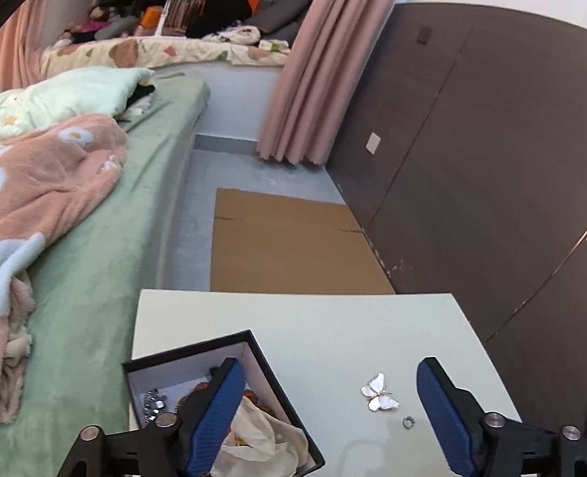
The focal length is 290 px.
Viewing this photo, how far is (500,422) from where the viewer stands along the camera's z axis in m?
0.054

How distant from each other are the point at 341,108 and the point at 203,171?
0.815 meters

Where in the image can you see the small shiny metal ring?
[408,421]

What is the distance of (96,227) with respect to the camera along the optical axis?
0.336 metres

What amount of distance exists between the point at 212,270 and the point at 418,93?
1050 mm

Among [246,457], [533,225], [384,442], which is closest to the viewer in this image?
[246,457]

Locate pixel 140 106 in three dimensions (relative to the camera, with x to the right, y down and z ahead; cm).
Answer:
(-43.6, -38.5, 67.7)

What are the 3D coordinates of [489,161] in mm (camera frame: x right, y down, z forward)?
(564, -254, 698)

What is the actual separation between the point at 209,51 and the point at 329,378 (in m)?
1.591

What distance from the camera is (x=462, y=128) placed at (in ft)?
2.629

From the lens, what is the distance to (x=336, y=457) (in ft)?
0.629

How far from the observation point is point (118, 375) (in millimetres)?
208

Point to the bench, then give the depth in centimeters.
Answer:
[307,324], 30.2 centimeters

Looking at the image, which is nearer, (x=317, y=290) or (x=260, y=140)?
(x=317, y=290)

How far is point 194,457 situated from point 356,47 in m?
1.649

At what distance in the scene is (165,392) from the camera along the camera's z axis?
0.200m

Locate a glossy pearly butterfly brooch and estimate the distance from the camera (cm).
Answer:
(379, 392), 24.9 cm

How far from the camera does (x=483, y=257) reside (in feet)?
2.283

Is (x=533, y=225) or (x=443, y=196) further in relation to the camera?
(x=443, y=196)

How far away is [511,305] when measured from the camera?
58.2 cm
